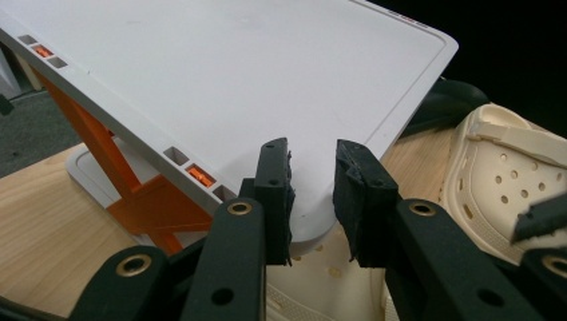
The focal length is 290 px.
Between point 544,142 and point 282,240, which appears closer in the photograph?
point 282,240

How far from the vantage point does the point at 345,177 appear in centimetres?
8.7

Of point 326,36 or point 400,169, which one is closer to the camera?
point 326,36

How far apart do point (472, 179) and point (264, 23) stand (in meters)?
0.270

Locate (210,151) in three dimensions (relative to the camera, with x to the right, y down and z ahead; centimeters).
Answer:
(-2.6, -0.3, 10.5)

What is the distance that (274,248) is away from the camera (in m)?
0.077

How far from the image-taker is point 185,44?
170 millimetres

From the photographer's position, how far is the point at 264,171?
3.21 inches

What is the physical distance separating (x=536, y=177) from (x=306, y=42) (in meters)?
0.277

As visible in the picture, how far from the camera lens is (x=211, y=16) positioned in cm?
19.8

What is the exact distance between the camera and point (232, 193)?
0.098 meters

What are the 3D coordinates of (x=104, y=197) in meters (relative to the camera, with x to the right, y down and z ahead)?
(-0.167, 0.034, 0.270)

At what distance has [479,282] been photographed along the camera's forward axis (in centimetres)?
5.0

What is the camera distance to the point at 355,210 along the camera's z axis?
0.260 ft

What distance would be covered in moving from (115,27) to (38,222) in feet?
0.648

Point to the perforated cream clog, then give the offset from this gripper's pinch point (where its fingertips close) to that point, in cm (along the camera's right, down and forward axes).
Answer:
(494, 181), offset (20.7, 1.9, 18.5)

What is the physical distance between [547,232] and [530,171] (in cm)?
17.4

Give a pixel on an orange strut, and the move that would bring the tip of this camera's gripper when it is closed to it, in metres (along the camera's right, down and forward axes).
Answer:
[150,206], offset (-0.084, 0.024, 0.049)

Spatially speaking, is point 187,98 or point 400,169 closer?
point 187,98
